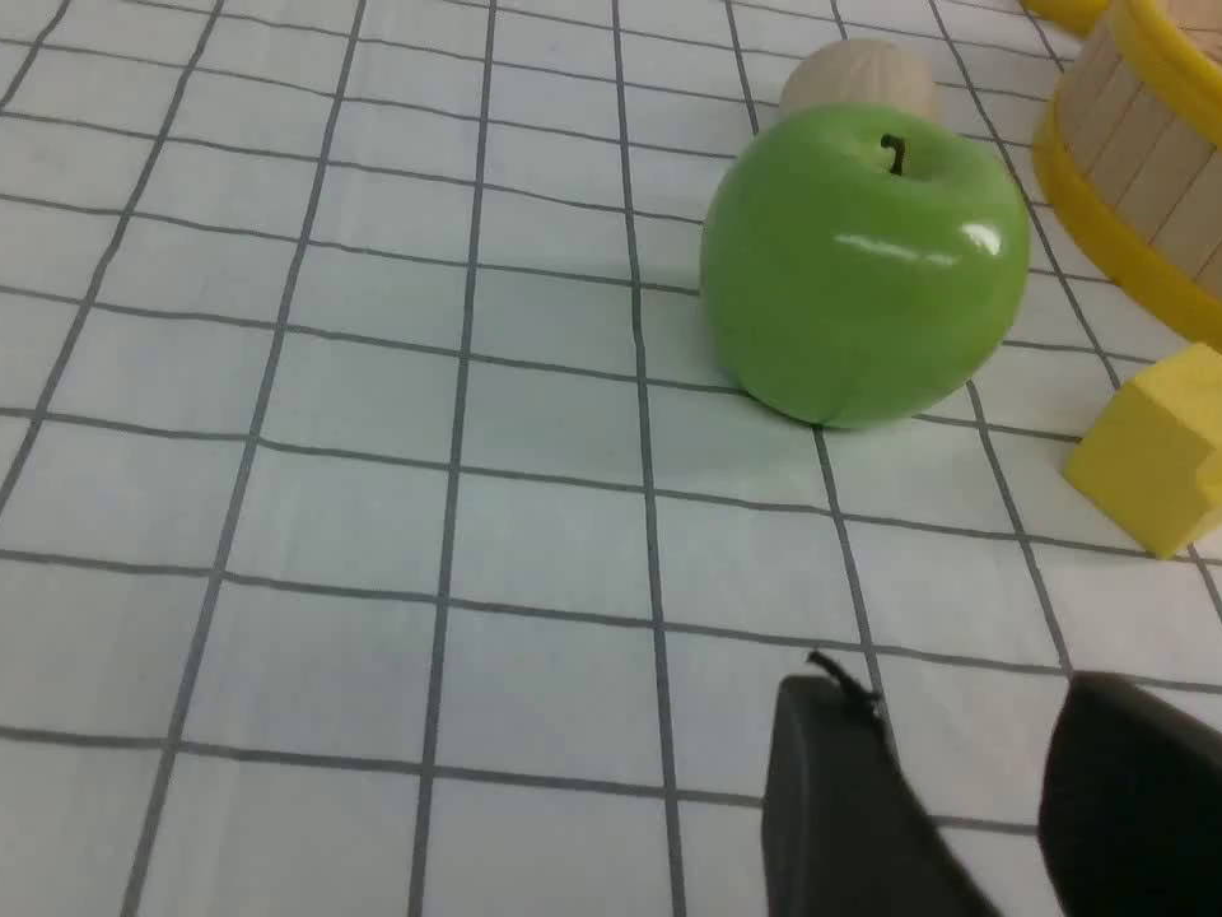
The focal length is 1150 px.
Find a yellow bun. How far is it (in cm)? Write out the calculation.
Position in the image: (868, 71)
Edges: (790, 76), (933, 82)
Size in the image = √((933 − 790)² + (82 − 76)²) = 143 px
Real size ≈ 4.7 cm
Depth = focal length × real size ÷ size in the image = 1150 × 4.7 ÷ 143 = 37.8 cm
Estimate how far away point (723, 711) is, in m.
0.24
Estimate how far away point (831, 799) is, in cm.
9.2
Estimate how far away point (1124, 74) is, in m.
0.38
